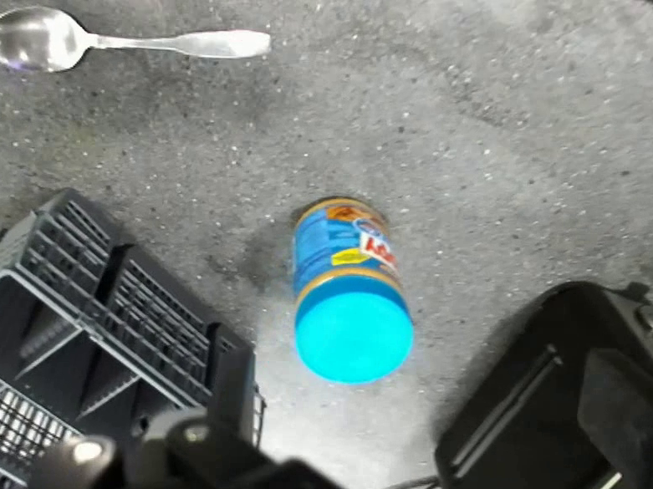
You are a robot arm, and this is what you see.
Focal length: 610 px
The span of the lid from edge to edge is 2.8 inches.
